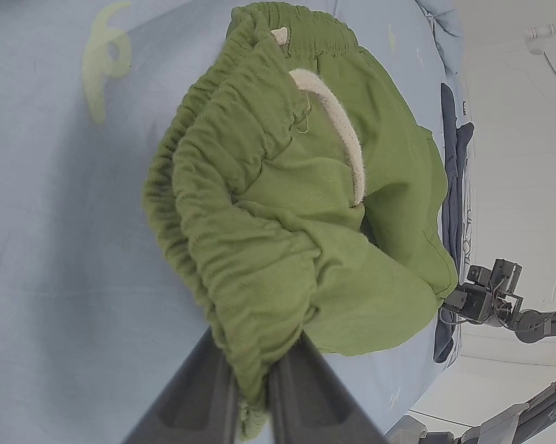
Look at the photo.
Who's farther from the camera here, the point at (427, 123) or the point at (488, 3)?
the point at (488, 3)
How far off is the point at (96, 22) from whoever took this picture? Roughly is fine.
8 cm
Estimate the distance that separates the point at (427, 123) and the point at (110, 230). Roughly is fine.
56 cm
